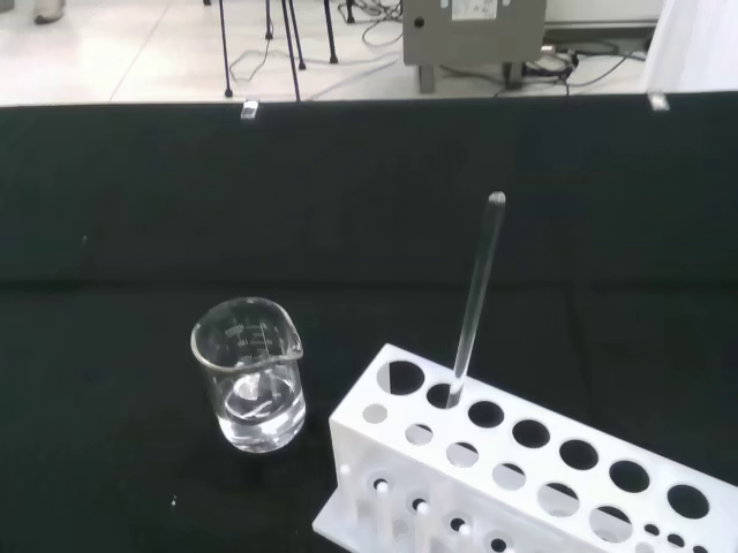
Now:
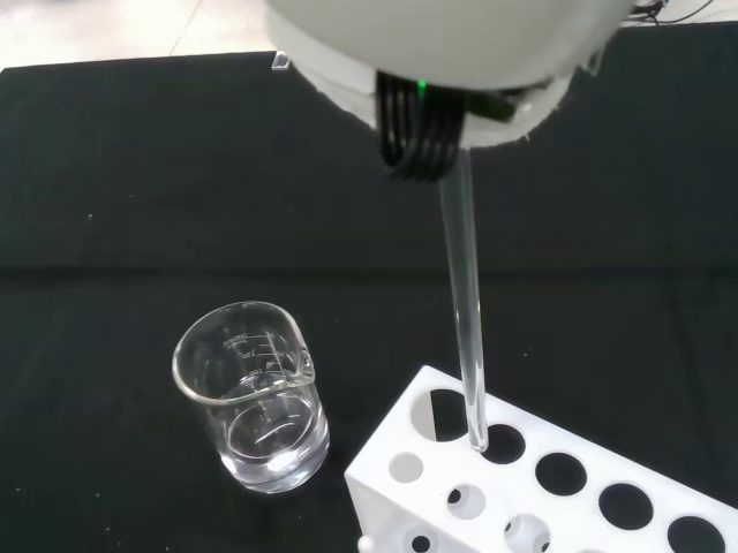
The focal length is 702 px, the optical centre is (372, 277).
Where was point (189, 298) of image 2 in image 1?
[181, 305]
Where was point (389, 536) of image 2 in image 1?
[357, 476]
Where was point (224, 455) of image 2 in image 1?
[222, 419]
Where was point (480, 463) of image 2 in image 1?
[429, 409]
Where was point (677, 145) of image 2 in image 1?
[575, 190]
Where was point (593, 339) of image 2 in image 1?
[510, 336]
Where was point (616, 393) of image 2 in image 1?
[527, 375]
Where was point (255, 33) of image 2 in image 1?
[200, 80]
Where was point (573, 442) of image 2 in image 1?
[495, 394]
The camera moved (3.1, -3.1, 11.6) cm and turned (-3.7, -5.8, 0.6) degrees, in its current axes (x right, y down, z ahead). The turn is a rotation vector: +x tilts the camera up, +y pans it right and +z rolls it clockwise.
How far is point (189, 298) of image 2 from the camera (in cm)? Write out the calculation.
Same point in image 1: (181, 305)
Lens distortion: small
With the camera's turn undone = (181, 305) rotated by (3.7, 5.8, -0.6) degrees = (256, 261)
Disparity in x = 256 - 189 = 67 px
Pixels from centre = 256 - 372 = -116 px
Depth = (focal length * move right - pixels from centre * move ahead) / disparity = (702 * 3.1 - (-116) * 11.6) / 67 = (2176.2 - (-1345.6)) / 67 = 3521.8 / 67 = 52.6 cm
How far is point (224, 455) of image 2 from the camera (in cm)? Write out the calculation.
Same point in image 1: (222, 419)
Lens distortion: small
With the camera's turn undone = (222, 419) rotated by (3.7, 5.8, -0.6) degrees = (297, 372)
Disparity in y = 372 - 455 = -83 px
Pixels from centre = 372 - 277 = 95 px
Depth = (focal length * move down - pixels from centre * move ahead) / disparity = (702 * (-3.1) - 95 * 11.6) / (-83) = (-2176.2 - 1102) / (-83) = -3278.2 / (-83) = 39.5 cm
